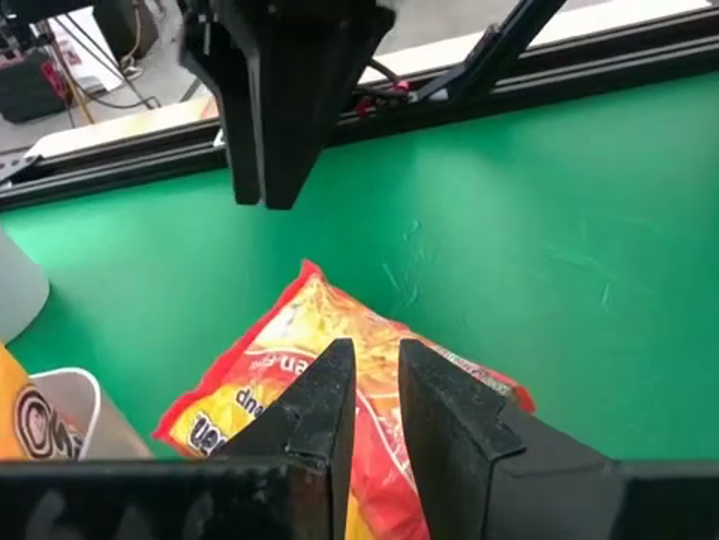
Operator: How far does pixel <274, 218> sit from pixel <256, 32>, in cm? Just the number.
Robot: 21.6
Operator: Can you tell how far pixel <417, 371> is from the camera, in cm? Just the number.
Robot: 8.8
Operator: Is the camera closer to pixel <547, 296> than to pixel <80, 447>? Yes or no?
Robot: No
